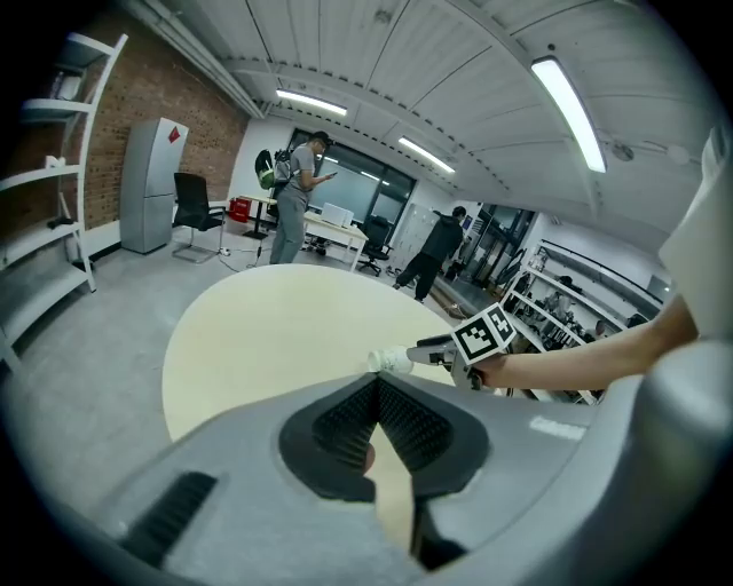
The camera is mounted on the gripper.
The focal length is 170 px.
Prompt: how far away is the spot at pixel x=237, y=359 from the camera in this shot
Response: I'd estimate 26.9 centimetres.

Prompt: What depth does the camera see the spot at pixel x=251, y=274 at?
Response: It's roughly 52.3 centimetres from the lens.

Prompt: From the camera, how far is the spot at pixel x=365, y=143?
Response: It's about 355.1 centimetres away.

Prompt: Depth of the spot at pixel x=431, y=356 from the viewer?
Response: Its depth is about 32.4 centimetres.

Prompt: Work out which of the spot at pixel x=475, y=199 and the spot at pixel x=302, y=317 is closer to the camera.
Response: The spot at pixel x=302, y=317, it seems.

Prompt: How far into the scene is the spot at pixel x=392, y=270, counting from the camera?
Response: Close to 421.3 centimetres.

